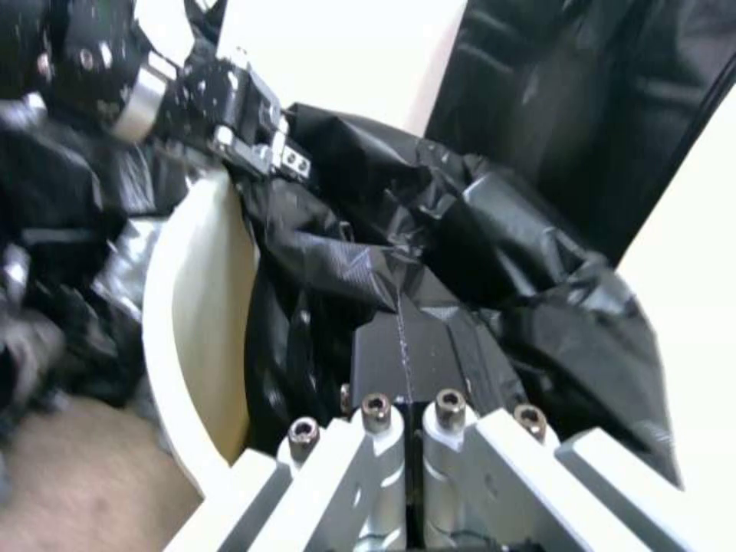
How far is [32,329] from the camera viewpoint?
426mm

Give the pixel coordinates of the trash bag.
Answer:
[461, 221]

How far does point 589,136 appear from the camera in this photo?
0.369 metres

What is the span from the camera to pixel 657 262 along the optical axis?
1.335 feet

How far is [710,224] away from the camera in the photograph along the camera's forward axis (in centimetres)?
37.9

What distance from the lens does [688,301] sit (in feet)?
1.303

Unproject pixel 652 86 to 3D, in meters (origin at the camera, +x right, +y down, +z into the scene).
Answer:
(0.258, -0.130, 0.331)

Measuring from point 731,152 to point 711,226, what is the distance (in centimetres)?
5.6

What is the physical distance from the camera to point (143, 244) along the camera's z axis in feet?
1.632

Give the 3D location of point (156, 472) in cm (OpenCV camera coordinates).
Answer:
(-29.1, 20.1, 51.2)

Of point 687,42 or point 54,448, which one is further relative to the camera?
point 54,448

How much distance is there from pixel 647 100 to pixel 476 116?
159mm

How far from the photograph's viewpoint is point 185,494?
50.8 cm

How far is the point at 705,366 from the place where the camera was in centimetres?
39.7

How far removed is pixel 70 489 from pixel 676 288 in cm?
73.0

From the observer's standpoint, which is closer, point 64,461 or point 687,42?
point 687,42

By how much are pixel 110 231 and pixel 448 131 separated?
0.452 meters
